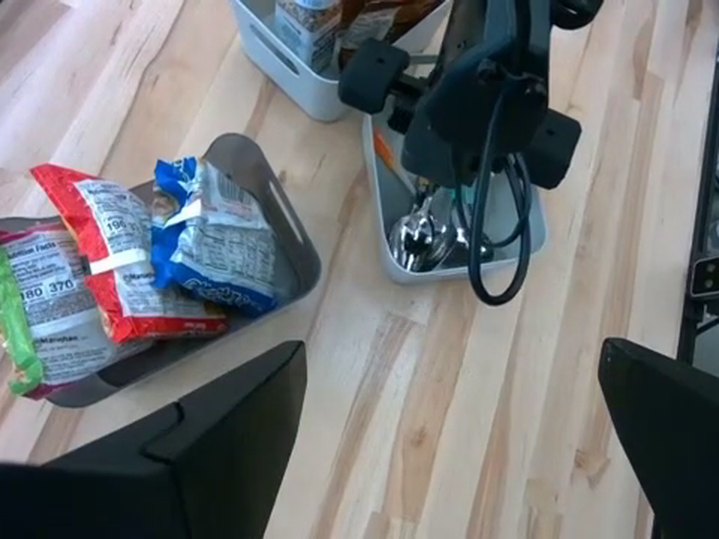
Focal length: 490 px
How big is the sideways gap from the hand to the white bin located at (x=303, y=75), and which way? Answer in a sentence.
Answer:
I'd say 10.3 centimeters left.
distance from fingertips to the snack packs located at (x=107, y=270)? Tell me briefly.
Answer:
Around 26.1 centimeters, I'd say.
Compared with the jaws, is the grey tray located at (x=280, y=225) on the left or the right? Tell me briefly.
Answer:
left
how far do I still have to push forward to be even with the grey tray located at (x=280, y=225)
Tell me briefly.
Answer:
Something like 29.7 centimeters.
To aim straight at the white bin located at (x=303, y=75), how far up or down in the tool frame should the gripper travel? Answer in a sentence.
Answer:
The white bin located at (x=303, y=75) is 7.4 centimeters up.
Guess how far the white bin located at (x=303, y=75) is from the lens. Tell me briefly.
Answer:
Roughly 41.0 centimeters from the viewpoint.
